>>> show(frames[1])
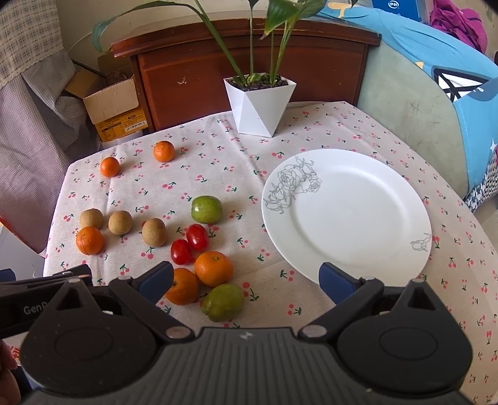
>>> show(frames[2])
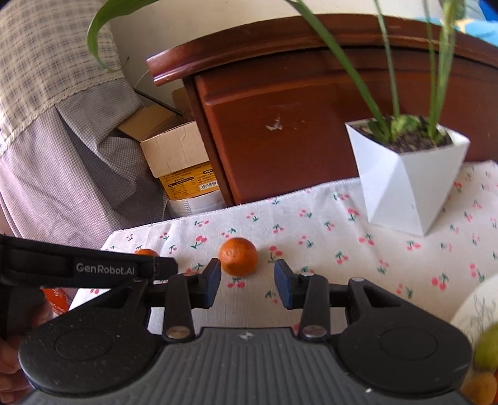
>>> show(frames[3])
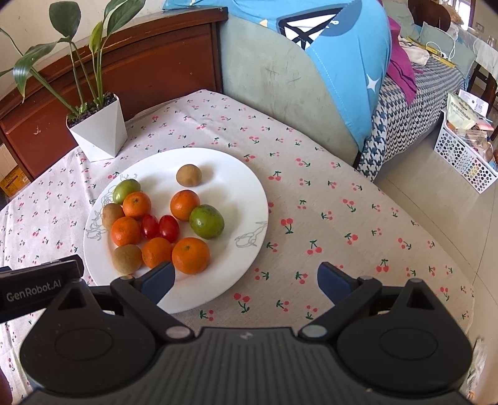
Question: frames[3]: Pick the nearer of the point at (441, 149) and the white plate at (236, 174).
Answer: The white plate at (236, 174).

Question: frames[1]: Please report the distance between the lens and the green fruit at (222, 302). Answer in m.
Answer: 0.169 m.

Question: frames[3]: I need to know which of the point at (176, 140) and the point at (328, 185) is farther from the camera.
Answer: The point at (176, 140).

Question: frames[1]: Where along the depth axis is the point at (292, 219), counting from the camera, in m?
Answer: 0.238 m.

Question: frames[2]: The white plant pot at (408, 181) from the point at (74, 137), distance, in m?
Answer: 0.424 m.

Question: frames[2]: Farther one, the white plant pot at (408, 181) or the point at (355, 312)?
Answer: The white plant pot at (408, 181).

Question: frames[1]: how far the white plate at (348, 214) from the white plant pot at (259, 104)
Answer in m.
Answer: 0.190 m.

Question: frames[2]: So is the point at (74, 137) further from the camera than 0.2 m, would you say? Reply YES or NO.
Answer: YES.

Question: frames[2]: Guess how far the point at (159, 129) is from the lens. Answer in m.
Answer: 0.451 m.

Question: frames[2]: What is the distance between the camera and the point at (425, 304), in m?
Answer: 0.113 m.

